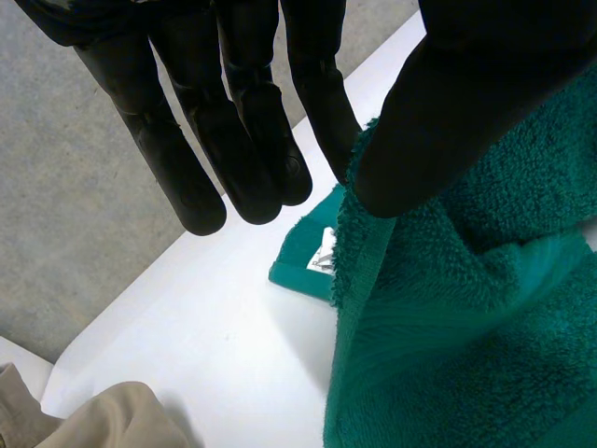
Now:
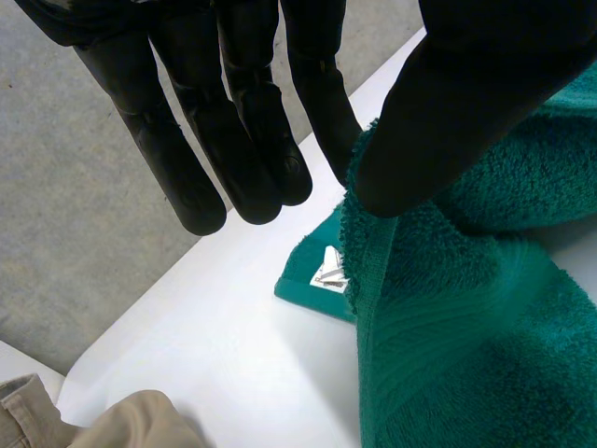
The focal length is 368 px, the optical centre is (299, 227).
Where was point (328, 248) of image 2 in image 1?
[327, 230]
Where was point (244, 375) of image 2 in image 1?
[235, 365]
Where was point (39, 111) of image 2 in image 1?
[19, 85]
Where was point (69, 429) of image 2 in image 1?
[50, 421]
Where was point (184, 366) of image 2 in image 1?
[172, 354]
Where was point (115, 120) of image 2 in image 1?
[101, 98]
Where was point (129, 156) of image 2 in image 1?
[117, 135]
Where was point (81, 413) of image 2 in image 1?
[67, 403]
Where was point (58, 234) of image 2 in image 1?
[43, 217]
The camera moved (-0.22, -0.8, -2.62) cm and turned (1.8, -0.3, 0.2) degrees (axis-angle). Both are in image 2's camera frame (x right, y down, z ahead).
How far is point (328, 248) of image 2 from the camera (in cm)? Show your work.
Match in image 1: (327, 230)
Lens distortion: small
Corrected for the turn = (327, 230) rotated by (-1.8, 0.3, -0.2) degrees = (329, 241)
Disparity in y = 241 - 248 = -7 px, too small to triangulate
Depth by eye ~ 36.3 cm
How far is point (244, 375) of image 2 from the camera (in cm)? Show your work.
Match in image 1: (235, 365)
Lens distortion: small
Corrected for the turn = (235, 365) rotated by (-1.8, 0.3, -0.2) degrees = (237, 378)
Disparity in x = 237 - 244 = -7 px, too small to triangulate
Depth by eye ~ 31.8 cm
